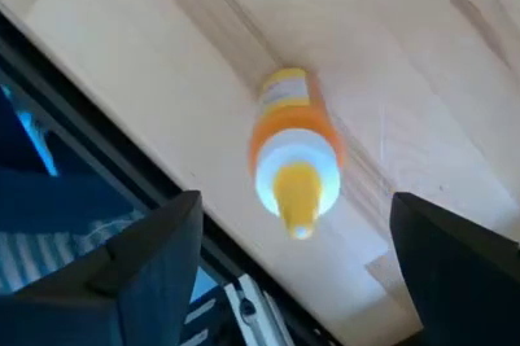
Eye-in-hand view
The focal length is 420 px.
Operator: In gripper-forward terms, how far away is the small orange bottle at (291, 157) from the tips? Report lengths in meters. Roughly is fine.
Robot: 0.03
